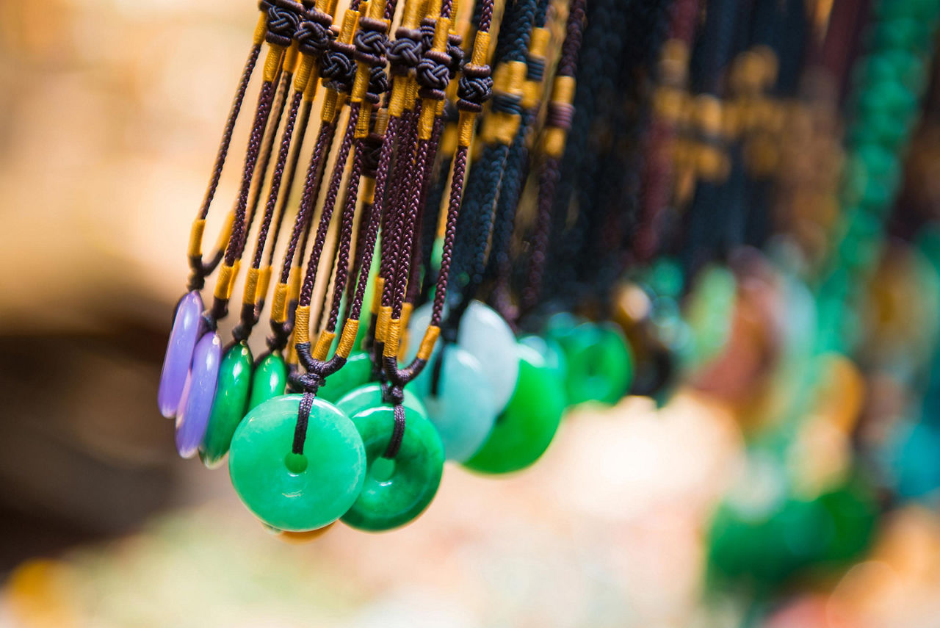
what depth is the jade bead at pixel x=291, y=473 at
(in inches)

I'd say 9.3 in.

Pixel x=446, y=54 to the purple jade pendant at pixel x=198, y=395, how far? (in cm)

It comes to 9.7 cm.

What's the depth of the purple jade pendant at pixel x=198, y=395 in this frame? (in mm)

Estimated at 239 mm.

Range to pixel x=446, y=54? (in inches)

The camera is 9.8 in from pixel x=446, y=54.

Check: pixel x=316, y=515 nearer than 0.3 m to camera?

yes

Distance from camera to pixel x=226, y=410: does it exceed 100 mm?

yes

